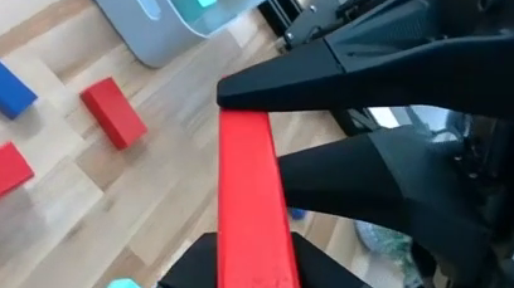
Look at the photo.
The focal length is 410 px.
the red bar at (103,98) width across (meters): 0.032
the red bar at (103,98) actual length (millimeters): 60
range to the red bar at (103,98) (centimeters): 36.0
